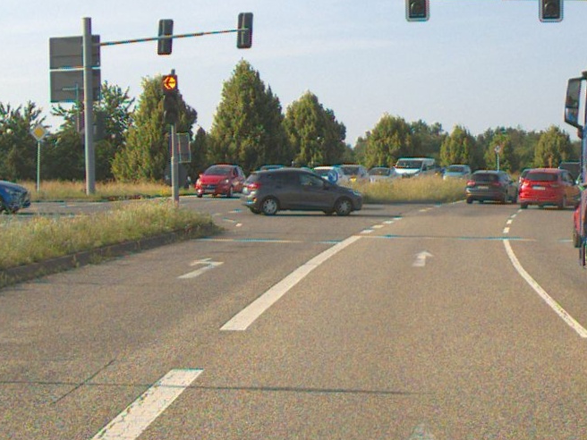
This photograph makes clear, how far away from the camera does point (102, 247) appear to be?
84.1ft

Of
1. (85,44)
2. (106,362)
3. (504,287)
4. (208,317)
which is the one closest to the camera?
(106,362)

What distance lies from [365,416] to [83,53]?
177 feet

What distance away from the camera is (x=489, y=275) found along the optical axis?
21.9m

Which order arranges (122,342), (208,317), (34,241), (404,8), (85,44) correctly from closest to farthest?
1. (122,342)
2. (208,317)
3. (34,241)
4. (404,8)
5. (85,44)

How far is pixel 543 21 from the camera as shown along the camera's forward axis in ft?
128

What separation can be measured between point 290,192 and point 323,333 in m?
32.9

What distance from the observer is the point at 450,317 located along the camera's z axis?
15609mm

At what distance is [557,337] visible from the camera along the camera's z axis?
13.7m

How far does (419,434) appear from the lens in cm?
846

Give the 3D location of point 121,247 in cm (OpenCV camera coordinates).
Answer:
(-312, 46, 2642)

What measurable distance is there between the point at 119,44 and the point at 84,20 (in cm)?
181

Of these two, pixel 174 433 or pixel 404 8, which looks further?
pixel 404 8

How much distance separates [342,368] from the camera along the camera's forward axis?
37.2 feet

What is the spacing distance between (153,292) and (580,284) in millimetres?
6185

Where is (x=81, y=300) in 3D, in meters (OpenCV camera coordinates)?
(-2.50, 0.90, 17.21)

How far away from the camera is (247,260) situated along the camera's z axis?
2485cm

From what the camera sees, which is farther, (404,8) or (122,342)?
(404,8)

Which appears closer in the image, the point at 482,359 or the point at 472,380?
the point at 472,380

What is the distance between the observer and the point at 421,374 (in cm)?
1107

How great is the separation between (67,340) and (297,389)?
3.60 m

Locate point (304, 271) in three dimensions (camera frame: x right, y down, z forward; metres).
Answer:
(0.17, 0.75, 22.30)

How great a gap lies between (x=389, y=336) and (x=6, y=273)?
24.8 ft
